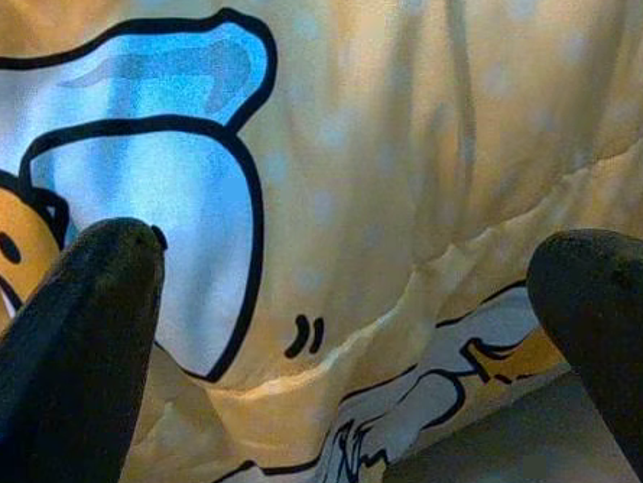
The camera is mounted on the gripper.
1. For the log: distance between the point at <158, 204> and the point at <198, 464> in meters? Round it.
roughly 0.15 m
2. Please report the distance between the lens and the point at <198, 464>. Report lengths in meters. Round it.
Its depth is about 0.30 m.
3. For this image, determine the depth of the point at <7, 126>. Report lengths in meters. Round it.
I'd say 0.22 m.
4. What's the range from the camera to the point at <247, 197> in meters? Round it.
0.22 m.
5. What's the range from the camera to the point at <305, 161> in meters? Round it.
Approximately 0.22 m.
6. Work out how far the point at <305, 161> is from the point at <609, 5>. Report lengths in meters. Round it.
Roughly 0.13 m.
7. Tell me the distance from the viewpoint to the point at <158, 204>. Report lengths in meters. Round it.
The camera is 0.22 m from the point at <158, 204>.
